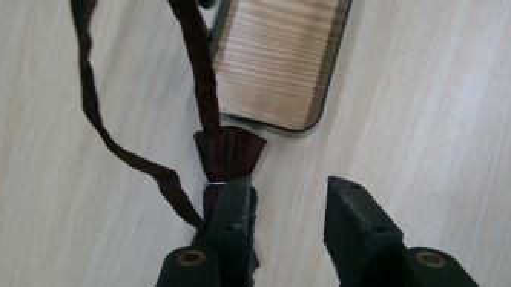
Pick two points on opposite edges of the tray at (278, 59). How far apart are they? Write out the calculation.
Actual size ≈ 9.7 cm
Edges: (217, 38), (332, 68)
Size in the image = √((332 − 217)² + (68 − 38)²) = 119 px
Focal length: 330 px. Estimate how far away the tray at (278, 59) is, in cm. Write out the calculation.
Depth = focal length × actual size / size in the image = 330 × 9.7 / 119 = 26.9 cm
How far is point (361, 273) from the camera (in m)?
0.08
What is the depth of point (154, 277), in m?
0.28
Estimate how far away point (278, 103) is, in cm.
26.9
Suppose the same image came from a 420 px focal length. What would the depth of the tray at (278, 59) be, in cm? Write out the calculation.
Depth = focal length × actual size / size in the image = 420 × 9.7 / 119 = 34.2 cm
